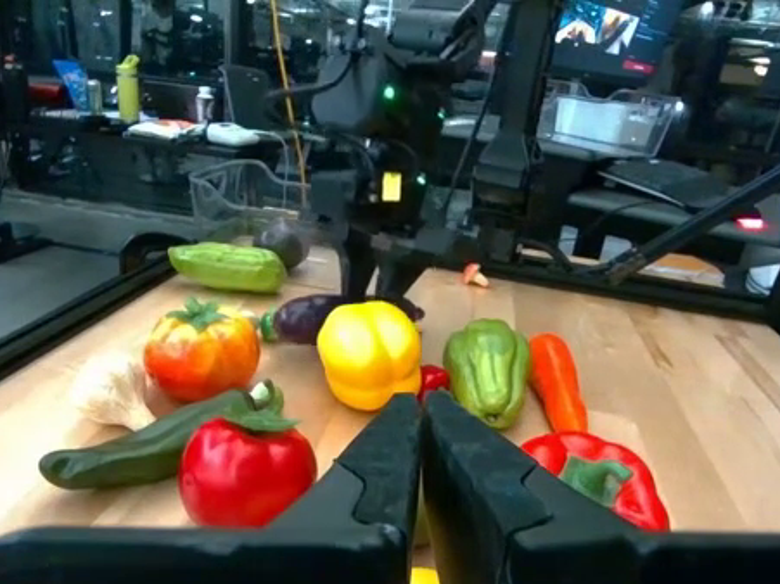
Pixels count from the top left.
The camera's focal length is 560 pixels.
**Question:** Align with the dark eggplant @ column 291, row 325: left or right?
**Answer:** left

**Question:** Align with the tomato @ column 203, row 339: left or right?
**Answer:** left

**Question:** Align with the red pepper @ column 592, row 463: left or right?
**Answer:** right

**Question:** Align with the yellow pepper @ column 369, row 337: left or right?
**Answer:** left

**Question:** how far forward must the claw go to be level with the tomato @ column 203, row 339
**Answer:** about 26.5 centimetres

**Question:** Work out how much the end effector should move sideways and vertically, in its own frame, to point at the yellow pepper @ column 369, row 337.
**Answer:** left 1.3 centimetres / down 9.8 centimetres

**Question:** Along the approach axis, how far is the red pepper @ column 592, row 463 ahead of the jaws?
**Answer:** about 13.4 centimetres

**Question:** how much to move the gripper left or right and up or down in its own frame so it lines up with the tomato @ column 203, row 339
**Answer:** left 12.9 centimetres / down 9.3 centimetres

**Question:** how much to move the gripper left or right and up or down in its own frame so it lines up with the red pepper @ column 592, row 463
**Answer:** right 9.6 centimetres / down 10.4 centimetres

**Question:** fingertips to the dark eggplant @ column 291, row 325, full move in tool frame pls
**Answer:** left 8.1 centimetres / down 11.7 centimetres / forward 35.6 centimetres

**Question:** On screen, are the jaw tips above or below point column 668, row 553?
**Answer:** above

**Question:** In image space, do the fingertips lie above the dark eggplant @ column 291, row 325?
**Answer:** no

